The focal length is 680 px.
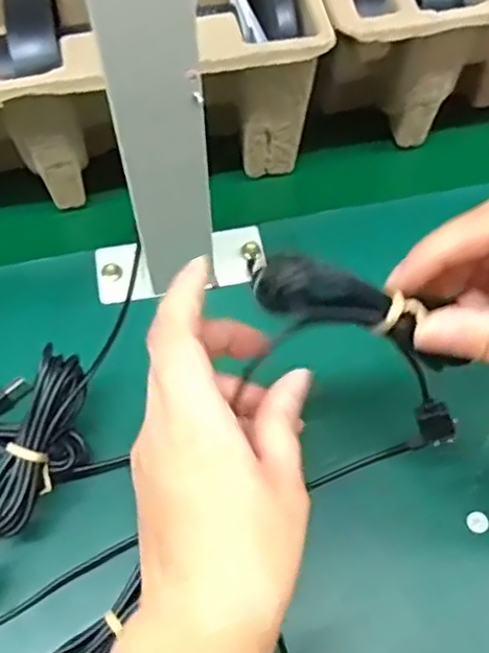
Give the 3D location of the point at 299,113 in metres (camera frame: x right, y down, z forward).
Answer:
(0.033, -0.126, 0.412)

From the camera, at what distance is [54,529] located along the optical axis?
1.174ft

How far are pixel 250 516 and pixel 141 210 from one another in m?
0.17

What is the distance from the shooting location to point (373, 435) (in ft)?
1.18

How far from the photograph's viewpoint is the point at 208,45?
37.0 cm

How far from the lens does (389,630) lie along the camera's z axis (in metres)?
0.35

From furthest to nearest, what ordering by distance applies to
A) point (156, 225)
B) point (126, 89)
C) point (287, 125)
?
point (287, 125) > point (156, 225) > point (126, 89)

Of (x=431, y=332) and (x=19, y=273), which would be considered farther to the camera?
(x=19, y=273)

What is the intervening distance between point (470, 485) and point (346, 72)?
25.8cm

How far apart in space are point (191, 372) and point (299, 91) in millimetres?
223

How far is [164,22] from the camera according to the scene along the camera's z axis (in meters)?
0.26

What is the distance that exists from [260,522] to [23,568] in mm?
177

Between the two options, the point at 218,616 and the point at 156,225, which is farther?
the point at 156,225

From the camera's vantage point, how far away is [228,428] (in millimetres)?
234

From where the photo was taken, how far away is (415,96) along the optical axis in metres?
0.43

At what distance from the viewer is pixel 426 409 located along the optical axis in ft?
1.01

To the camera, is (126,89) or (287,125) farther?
(287,125)

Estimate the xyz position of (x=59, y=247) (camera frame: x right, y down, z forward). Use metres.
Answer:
(-0.120, -0.051, 0.445)

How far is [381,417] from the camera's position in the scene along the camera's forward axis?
360mm

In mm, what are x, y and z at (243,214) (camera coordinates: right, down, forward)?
(0, -79, 490)

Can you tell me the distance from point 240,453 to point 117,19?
0.524 ft

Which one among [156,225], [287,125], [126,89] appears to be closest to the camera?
[126,89]

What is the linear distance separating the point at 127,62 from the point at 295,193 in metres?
0.24
